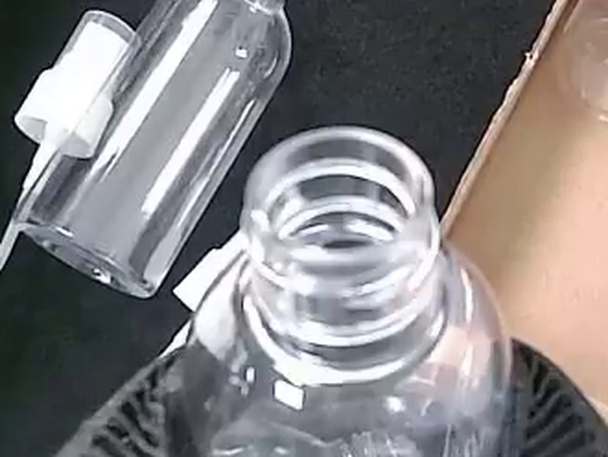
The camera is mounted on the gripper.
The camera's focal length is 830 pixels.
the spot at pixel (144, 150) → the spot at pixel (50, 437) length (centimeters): 8
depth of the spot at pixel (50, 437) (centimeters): 24
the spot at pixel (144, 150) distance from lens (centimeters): 24
